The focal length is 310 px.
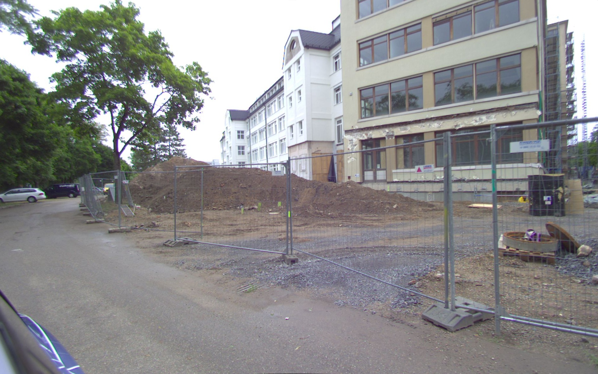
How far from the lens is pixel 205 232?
32.6 ft

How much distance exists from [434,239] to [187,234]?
705cm

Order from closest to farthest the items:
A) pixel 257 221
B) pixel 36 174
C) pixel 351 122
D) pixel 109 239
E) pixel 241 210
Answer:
pixel 109 239
pixel 257 221
pixel 241 210
pixel 351 122
pixel 36 174

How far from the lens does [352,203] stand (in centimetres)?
1435

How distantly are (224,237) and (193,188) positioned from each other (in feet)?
32.9

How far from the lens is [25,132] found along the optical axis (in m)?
22.4

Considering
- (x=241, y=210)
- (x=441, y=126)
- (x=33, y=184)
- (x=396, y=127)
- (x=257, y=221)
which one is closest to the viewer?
(x=257, y=221)

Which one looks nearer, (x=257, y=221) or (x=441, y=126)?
(x=257, y=221)

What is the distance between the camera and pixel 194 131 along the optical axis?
17206mm

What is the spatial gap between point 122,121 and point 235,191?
7863mm

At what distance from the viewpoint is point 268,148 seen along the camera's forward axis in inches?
2513

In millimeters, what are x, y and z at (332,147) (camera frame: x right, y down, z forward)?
(4854, -4775, 39455)

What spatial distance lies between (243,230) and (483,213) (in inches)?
387

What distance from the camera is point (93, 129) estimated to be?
1958 centimetres

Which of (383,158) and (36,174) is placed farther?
(36,174)

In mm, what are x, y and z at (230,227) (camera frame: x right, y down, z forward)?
(-2285, 1473, 11197)

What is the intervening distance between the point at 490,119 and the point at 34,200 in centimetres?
4173

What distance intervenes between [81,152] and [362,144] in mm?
53853

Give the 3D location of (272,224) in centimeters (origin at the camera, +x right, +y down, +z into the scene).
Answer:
(-76, 132, 1095)

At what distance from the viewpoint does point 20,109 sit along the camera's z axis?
70.6 ft

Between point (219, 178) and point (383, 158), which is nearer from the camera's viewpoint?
point (219, 178)

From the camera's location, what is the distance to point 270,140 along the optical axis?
61.8 m

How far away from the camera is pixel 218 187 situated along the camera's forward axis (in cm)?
1771
